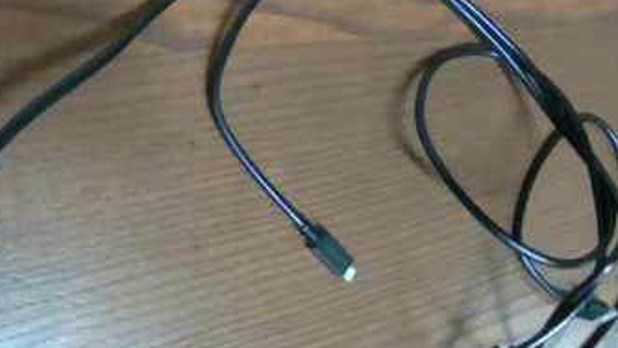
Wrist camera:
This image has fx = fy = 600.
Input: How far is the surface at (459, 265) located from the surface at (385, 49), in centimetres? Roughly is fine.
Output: 12cm
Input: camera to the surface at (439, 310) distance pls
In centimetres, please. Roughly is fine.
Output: 31cm
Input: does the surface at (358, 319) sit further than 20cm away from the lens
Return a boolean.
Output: True
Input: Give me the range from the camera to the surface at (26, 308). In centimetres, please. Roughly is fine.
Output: 20cm
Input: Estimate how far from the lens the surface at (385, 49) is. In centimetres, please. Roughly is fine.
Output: 29cm
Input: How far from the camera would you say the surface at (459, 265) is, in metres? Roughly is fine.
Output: 0.32m
